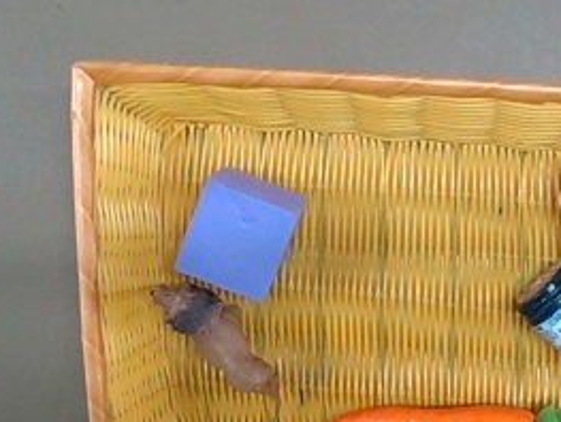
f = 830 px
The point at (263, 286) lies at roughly 20.4in from the camera.
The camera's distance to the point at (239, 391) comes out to 23.1in.
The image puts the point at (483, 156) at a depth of 21.4in.
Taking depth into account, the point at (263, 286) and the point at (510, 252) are 6.7in apart.
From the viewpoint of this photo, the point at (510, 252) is 21.5in away.
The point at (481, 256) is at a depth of 21.7in.
